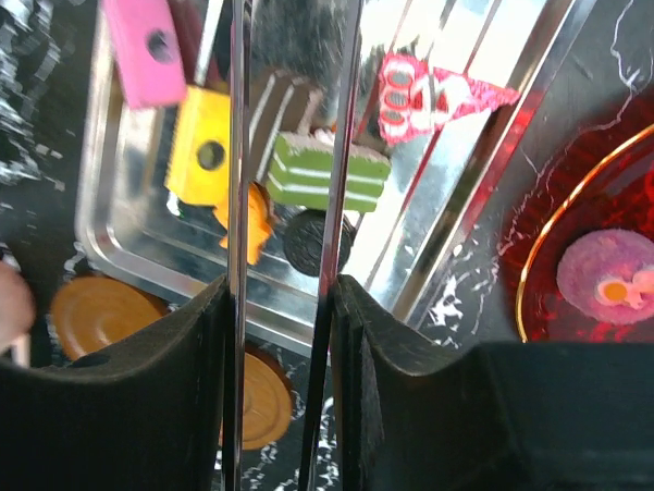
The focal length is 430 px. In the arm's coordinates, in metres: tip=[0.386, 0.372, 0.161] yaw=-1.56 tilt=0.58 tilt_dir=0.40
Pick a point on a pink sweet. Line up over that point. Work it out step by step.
Pink sweet: at (604, 254)
Where the gripper would land: (328, 204)
Offset right in the picture ≈ 0.155 m
Offset up in the picture ≈ -0.023 m
Picture right, in the arm's axes = (cos(yaw), sin(yaw)) = (cos(-1.56), sin(-1.56)) = (0.011, -1.000)
Picture up, in the arm's axes = (-sin(yaw), cos(yaw)) = (1.000, 0.011)
Move = offset right · picture right + offset up · picture up = 0.155 · (0.011, -1.000) + (-0.023) · (1.000, 0.011) = (-0.021, -0.155) m
New position = tip + move = (0.386, 0.372) + (-0.021, -0.155) = (0.365, 0.217) m
Length of the move = √((-0.021)² + (-0.155)²) = 0.156 m
Lined up to begin with (within 0.02 m)? 0.156 ≥ 0.02, so no
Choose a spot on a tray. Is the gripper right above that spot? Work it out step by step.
Tray: at (161, 252)
Where the gripper would land: (328, 204)
Offset right in the picture ≈ -0.133 m
Offset up in the picture ≈ -0.060 m
Picture right, in the arm's axes = (cos(yaw), sin(yaw)) = (cos(-1.56), sin(-1.56)) = (0.011, -1.000)
Picture up, in the arm's axes = (-sin(yaw), cos(yaw)) = (1.000, 0.011)
Move = offset right · picture right + offset up · picture up = -0.133 · (0.011, -1.000) + (-0.060) · (1.000, 0.011) = (-0.061, 0.132) m
New position = tip + move = (0.386, 0.372) + (-0.061, 0.132) = (0.325, 0.504) m
Length of the move = √((-0.061)² + 0.132²) = 0.145 m
Lined up (within 0.02 m)? 0.145 ≥ 0.02, so no
